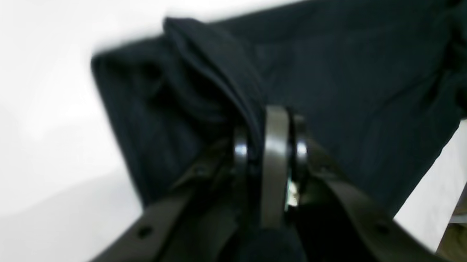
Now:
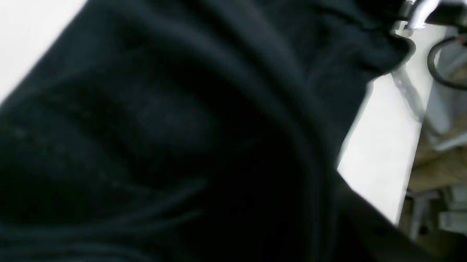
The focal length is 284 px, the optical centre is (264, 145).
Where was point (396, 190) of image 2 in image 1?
[441, 225]
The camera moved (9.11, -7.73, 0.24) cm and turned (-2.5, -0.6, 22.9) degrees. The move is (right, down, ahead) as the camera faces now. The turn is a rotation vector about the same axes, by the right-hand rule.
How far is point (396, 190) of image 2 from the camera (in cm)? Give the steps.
Match in image 1: (441, 225)
Lens distortion: small
Corrected for the turn = (441, 225) rotated by (2.5, 0.6, -22.9) degrees = (459, 137)
Disparity in x = 459 - 396 = 63 px
Pixels from centre = 459 - 264 = 195 px
Depth = (focal length · move right - pixels from centre · move ahead) / disparity = (284 · 9.11 - 195 · 0.24) / 63 = (2587.24 - 46.8) / 63 = 2540.44 / 63 = 40.3 cm
